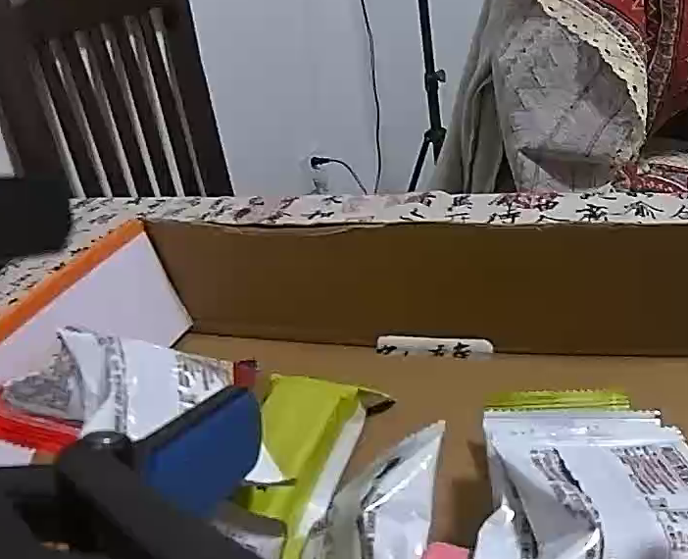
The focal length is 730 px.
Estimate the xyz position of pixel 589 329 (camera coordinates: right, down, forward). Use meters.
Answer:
(0.112, 0.024, 0.323)

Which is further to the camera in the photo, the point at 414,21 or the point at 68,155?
the point at 414,21

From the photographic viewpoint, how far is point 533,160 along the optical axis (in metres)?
0.92

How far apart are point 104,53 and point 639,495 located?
0.96 meters

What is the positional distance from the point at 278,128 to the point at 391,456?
4.297 ft

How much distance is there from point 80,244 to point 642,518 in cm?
50.8

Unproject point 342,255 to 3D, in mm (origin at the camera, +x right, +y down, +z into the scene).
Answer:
(-1, -12, 355)

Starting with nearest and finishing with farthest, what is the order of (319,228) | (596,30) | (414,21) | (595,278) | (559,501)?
(559,501) < (595,278) < (319,228) < (596,30) < (414,21)

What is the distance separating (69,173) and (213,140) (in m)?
0.31

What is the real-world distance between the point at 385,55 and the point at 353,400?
1.47 metres

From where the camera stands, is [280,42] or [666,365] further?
[280,42]

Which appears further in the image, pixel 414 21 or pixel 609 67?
pixel 414 21

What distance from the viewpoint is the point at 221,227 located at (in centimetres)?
37.8

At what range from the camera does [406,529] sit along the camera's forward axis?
208 millimetres

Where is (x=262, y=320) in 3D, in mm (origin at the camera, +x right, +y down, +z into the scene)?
(-45, 22, 394)

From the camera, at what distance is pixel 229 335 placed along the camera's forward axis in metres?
0.41

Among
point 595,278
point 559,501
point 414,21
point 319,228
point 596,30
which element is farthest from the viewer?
point 414,21

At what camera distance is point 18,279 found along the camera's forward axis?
0.54 meters

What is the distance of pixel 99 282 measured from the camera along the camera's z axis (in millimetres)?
359

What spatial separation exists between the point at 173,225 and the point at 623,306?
0.23 metres

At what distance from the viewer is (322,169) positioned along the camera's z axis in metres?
1.66

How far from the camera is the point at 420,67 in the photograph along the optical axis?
163.5cm

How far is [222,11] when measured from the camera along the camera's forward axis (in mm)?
1269
